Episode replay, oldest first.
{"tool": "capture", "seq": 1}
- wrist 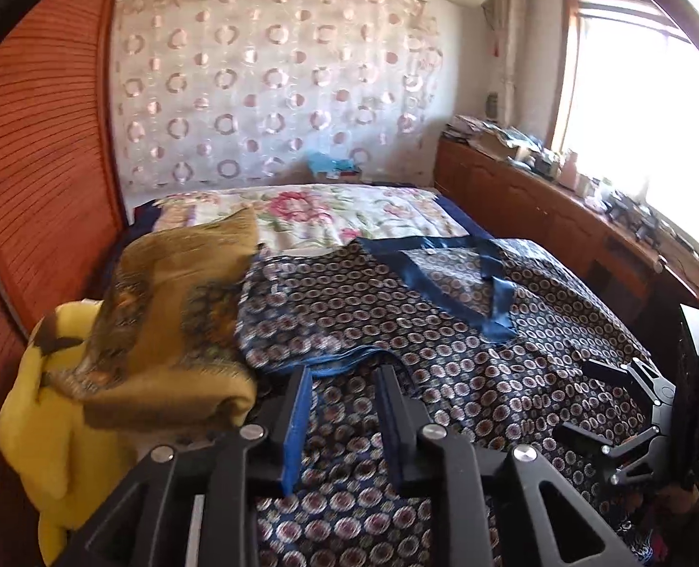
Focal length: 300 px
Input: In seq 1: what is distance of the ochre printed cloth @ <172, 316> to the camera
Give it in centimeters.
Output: Around 22.6 centimetres
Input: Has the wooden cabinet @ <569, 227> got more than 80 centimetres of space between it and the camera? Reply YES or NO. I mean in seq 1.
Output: YES
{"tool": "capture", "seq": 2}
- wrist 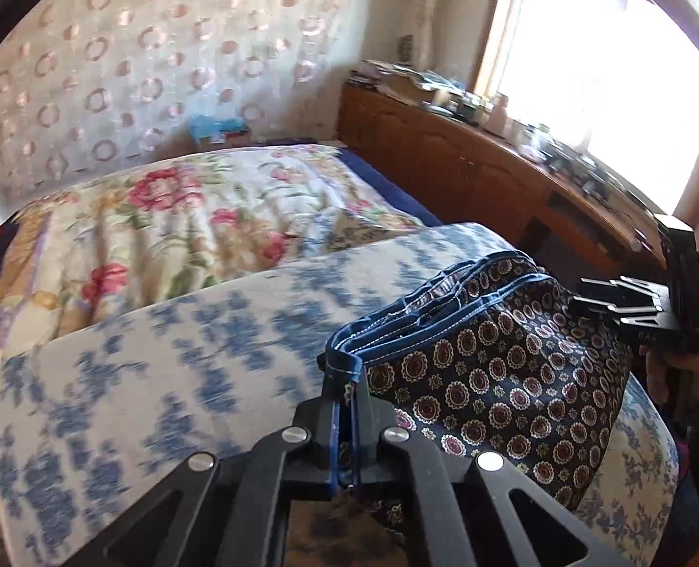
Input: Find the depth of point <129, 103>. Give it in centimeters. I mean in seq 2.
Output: Around 109.4 centimetres
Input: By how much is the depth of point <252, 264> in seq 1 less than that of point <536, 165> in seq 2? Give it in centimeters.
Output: 75.0 centimetres
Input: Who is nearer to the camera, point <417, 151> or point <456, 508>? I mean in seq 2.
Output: Point <456, 508>
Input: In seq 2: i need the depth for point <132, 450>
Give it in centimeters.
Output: Around 11.9 centimetres
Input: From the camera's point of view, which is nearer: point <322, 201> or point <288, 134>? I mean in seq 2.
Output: Point <322, 201>
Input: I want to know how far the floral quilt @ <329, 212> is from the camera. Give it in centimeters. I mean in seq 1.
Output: Around 117.9 centimetres
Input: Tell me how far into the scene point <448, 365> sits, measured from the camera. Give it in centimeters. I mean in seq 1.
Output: Around 28.2 centimetres
